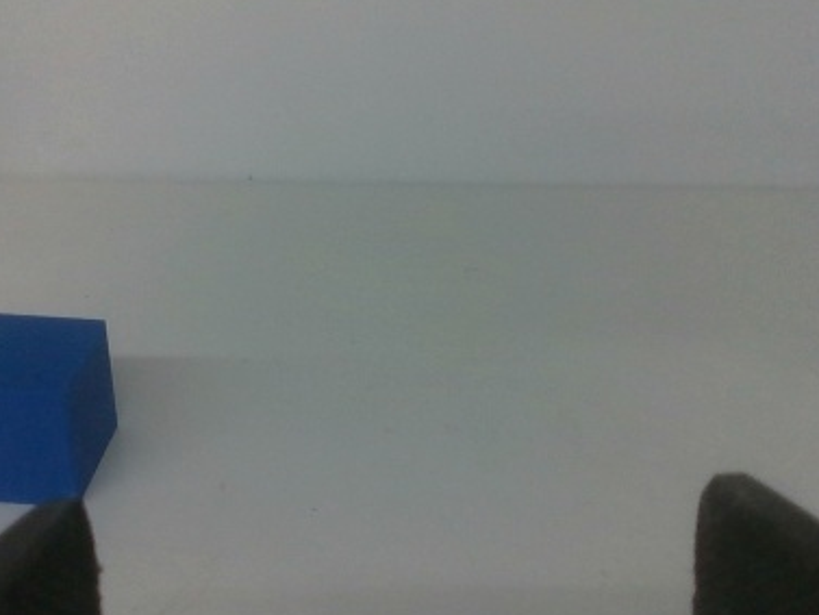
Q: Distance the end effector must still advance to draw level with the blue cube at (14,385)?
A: approximately 20.9 centimeters
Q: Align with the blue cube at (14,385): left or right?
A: left
